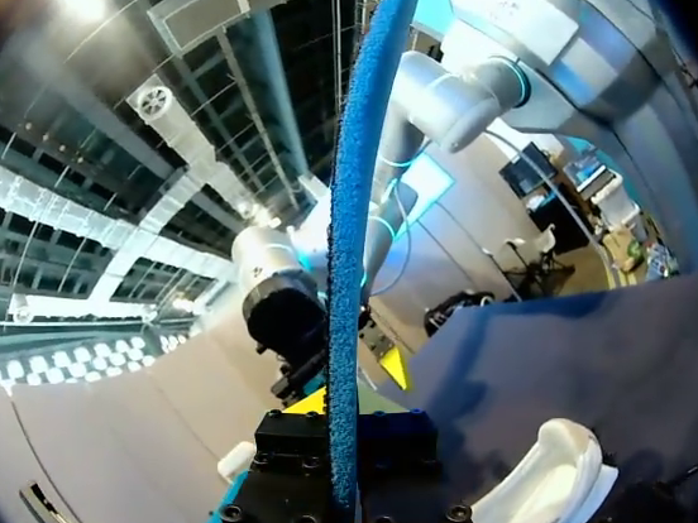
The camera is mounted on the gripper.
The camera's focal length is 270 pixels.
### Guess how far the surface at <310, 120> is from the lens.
Approximately 549 centimetres

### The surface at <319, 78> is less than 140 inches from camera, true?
No

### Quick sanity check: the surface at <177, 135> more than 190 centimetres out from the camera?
Yes

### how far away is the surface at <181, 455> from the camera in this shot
Approximately 138 centimetres

